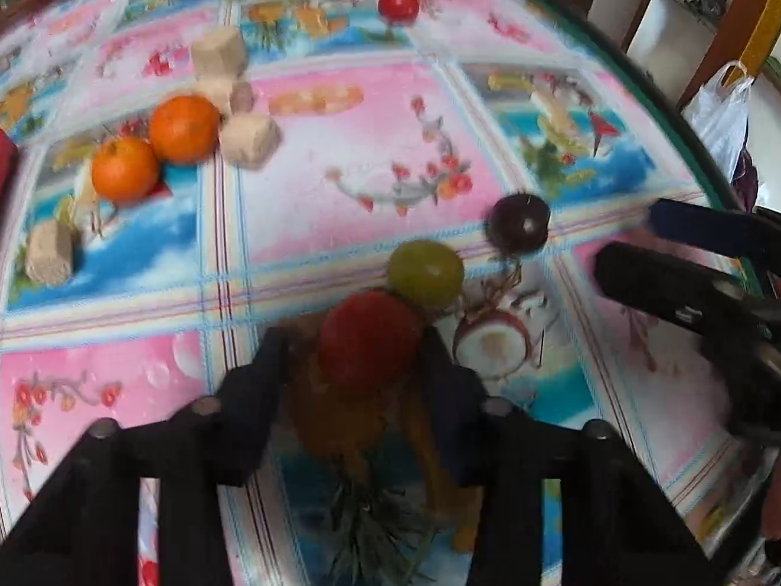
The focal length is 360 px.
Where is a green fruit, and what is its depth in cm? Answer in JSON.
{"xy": [426, 272], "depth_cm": 11.9}
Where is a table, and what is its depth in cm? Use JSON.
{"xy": [296, 202], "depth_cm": 15.5}
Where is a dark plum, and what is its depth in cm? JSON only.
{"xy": [519, 221], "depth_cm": 13.2}
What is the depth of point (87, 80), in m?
0.217
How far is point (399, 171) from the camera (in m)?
0.166
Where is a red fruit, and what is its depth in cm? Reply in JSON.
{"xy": [370, 338], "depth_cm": 10.1}
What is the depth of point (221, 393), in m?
0.086
